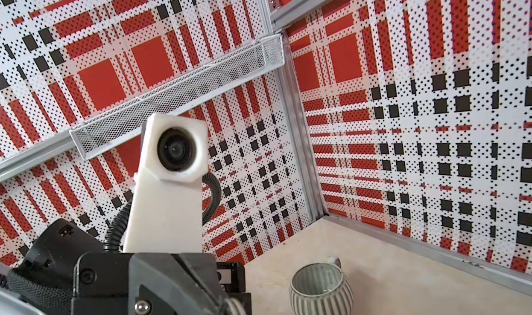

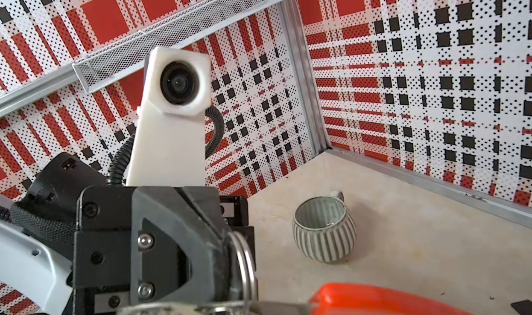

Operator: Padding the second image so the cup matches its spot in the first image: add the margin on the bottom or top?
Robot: top
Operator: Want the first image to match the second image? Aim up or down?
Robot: down
